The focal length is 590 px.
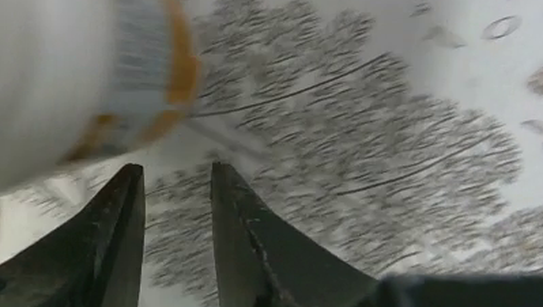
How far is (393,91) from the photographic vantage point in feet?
0.494

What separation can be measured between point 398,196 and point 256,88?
1.73 inches

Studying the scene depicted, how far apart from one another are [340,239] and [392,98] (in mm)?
38

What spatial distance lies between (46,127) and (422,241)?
10.6 cm

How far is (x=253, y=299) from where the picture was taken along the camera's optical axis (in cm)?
7.0

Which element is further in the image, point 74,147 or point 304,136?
point 304,136

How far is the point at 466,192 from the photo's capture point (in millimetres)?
152

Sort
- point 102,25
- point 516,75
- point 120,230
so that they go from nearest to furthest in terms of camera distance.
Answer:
point 102,25
point 120,230
point 516,75

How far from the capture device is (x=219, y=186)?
0.125 m

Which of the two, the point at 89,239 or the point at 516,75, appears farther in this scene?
the point at 516,75

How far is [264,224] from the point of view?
0.337ft

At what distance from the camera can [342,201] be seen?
154 millimetres

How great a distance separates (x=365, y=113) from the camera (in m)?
0.152

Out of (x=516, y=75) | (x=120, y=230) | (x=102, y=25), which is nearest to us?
(x=102, y=25)

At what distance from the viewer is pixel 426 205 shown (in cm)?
15.3

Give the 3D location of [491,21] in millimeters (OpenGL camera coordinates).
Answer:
(52, 32, -147)

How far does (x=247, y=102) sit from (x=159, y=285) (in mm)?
55

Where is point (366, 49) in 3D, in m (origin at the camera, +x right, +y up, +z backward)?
(0.023, 0.026, -0.150)

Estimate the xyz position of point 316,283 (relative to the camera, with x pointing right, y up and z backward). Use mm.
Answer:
(5, -16, -79)

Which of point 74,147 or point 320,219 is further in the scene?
point 320,219

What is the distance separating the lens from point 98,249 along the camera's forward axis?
0.089 metres

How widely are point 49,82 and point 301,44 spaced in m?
0.090

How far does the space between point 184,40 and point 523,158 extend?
0.280 ft
